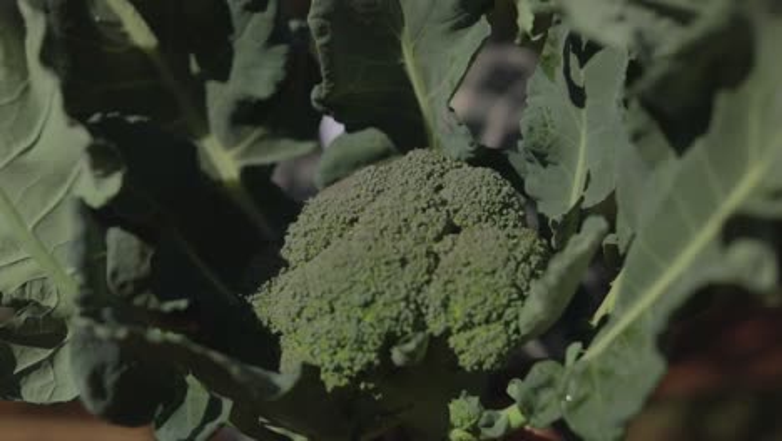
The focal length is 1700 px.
1. Planning a pinch grasp: is the broccoli crown @ 405,268 narrower than the 6 centimetres finger gap?
no
2. With the gripper opened to 2.3 centimetres, will the small leaf @ 572,126 fit between the fingers?
no
3. At what distance from the camera does the small leaf @ 572,126 appear?
around 89.6 centimetres
4. From where this photo was taken, how far away is the broccoli crown @ 405,268?
around 82.9 centimetres
